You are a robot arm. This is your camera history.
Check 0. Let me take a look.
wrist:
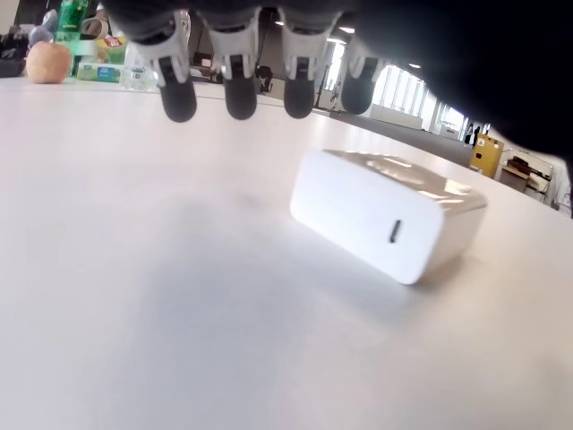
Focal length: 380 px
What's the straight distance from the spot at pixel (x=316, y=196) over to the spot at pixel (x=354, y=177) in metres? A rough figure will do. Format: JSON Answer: {"result_m": 0.02}
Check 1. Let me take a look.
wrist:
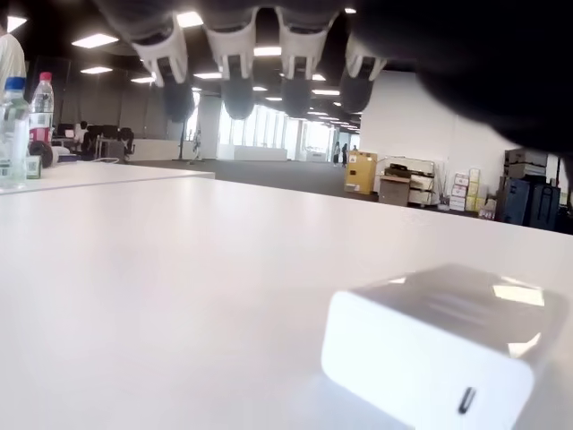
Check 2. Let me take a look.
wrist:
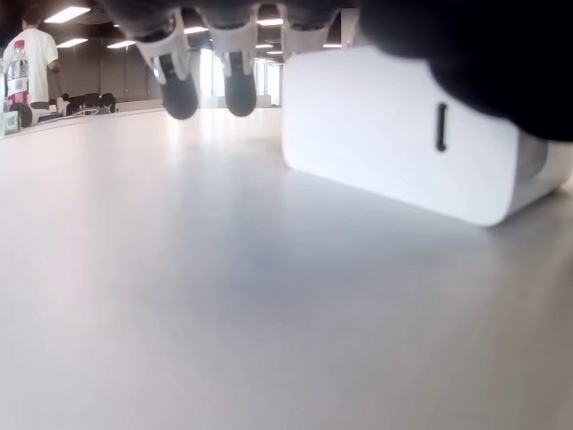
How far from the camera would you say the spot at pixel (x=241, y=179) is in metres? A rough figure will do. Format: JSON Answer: {"result_m": 0.09}
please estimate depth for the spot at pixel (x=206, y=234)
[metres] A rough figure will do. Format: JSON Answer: {"result_m": 0.06}
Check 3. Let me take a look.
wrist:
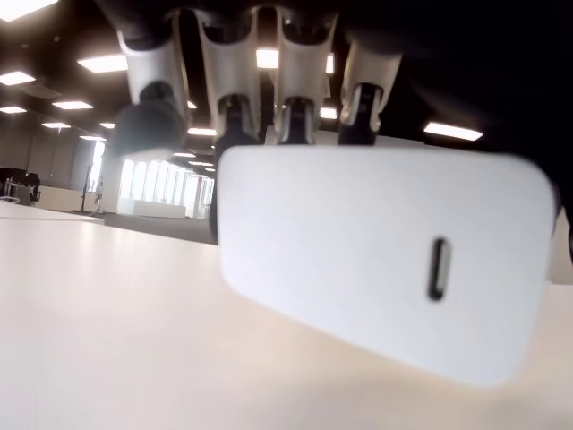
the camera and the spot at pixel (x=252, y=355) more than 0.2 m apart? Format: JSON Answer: {"result": false}
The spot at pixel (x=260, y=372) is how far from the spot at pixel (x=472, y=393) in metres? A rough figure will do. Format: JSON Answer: {"result_m": 0.08}
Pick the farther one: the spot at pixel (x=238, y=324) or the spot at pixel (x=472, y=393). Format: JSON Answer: {"result": "spot at pixel (x=238, y=324)"}
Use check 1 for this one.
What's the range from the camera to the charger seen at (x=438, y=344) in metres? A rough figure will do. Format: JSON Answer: {"result_m": 0.07}
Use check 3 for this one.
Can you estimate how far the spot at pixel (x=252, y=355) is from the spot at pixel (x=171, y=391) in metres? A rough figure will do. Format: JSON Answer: {"result_m": 0.04}
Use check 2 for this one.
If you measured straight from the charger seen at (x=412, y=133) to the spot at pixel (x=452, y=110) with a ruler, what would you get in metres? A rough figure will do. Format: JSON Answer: {"result_m": 0.01}
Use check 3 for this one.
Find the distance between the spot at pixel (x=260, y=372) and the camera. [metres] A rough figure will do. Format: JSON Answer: {"result_m": 0.12}
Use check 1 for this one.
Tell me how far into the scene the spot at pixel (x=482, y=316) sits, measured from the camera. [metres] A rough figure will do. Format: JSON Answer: {"result_m": 0.08}
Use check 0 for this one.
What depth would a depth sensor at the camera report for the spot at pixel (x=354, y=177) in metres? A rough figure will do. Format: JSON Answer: {"result_m": 0.14}
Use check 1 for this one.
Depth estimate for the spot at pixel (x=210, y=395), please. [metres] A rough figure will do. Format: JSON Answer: {"result_m": 0.09}
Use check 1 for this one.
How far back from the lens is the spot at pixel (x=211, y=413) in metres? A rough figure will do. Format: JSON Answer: {"result_m": 0.08}
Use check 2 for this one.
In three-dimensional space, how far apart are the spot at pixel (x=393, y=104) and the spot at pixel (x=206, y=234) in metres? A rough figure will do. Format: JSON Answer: {"result_m": 0.04}
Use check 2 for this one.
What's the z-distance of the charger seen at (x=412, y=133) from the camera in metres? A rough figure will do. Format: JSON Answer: {"result_m": 0.06}
